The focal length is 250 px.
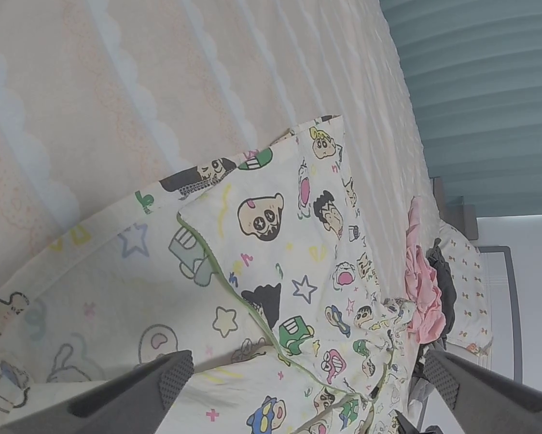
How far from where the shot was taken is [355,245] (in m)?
0.351

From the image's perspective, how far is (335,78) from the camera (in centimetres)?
37.2

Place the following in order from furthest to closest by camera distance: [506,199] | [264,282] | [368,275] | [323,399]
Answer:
[506,199] → [368,275] → [323,399] → [264,282]

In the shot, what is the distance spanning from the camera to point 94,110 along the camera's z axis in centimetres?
12.7

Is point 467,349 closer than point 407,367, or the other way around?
point 407,367

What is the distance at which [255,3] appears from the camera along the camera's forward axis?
0.236m

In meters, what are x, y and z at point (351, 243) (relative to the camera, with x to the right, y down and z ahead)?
(0.111, 0.036, 0.338)

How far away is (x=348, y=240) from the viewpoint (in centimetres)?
33.3

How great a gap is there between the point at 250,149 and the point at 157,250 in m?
0.117

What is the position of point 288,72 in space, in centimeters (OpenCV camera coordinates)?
(1.6, -16.9, 27.2)

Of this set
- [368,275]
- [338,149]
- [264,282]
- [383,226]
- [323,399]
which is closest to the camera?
[264,282]

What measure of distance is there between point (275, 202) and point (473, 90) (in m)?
1.448

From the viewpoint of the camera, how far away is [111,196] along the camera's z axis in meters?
0.133

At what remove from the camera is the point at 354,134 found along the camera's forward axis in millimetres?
406

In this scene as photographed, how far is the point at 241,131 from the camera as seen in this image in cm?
21.3

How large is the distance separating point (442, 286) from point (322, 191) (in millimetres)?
655

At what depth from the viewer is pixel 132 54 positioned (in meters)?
0.144

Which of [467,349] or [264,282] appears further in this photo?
[467,349]

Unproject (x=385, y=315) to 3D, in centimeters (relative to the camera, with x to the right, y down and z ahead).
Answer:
(20.3, 17.9, 40.1)

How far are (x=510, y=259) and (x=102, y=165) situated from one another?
6.004ft

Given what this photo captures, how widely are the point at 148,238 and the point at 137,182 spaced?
35 millimetres

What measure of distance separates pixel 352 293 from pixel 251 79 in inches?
11.35

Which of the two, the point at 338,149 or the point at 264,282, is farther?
the point at 338,149
